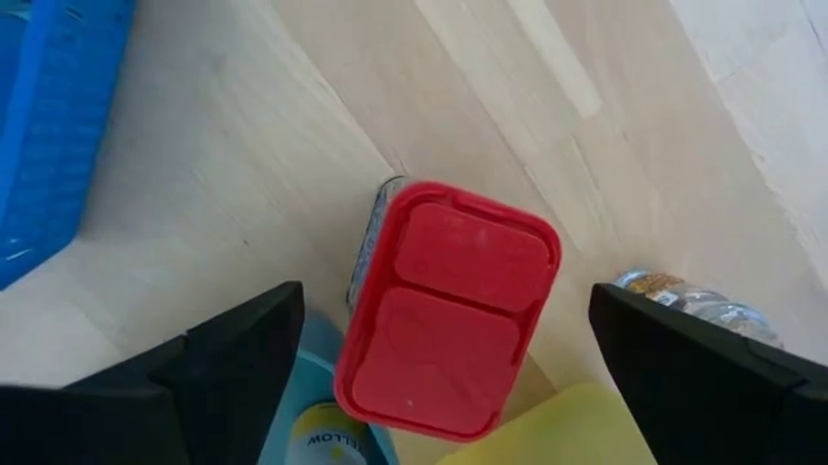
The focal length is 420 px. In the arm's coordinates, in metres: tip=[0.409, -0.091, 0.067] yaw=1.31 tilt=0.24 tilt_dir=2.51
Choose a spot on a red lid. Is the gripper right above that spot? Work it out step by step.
Red lid: pixel (467, 253)
Where the gripper would land: (453, 303)
Error right in the picture ≈ 0.004 m
Error up in the picture ≈ 0.013 m
Picture right, in the arm's axes = (cos(yaw), sin(yaw)) = (cos(1.31), sin(1.31)) = (0.258, 0.966)
Picture up, in the arm's axes = (-sin(yaw), cos(yaw)) = (-0.966, 0.258)
Move = error right * picture right + error up * picture up = 0.004 * (0.258, 0.966) + 0.013 * (-0.966, 0.258) = (-0.012, 0.007) m
New position = tip + move = (0.409, -0.091) + (-0.012, 0.007) = (0.397, -0.084) m
Distance to move = sqrt((-0.012)^2 + 0.007^2) = 0.014 m
Lined up (within 0.02 m)? 0.014 < 0.02, so yes
